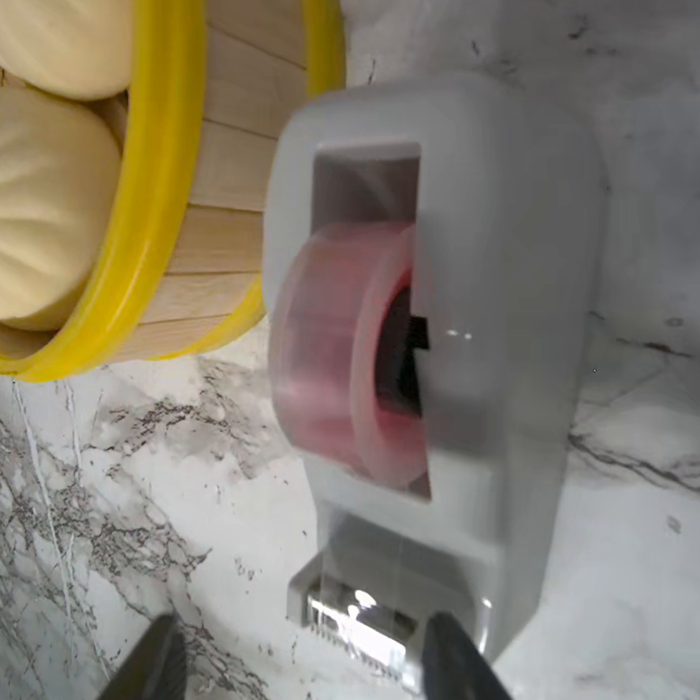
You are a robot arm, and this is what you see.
- Would a leftward swipe starting at the tape dispenser, as seen by the camera, head toward the pink tape roll?
- Yes
- After the wrist spins the camera half a turn around its viewing axis, where would the pink tape roll be relative to the tape dispenser: right or left?
- Right
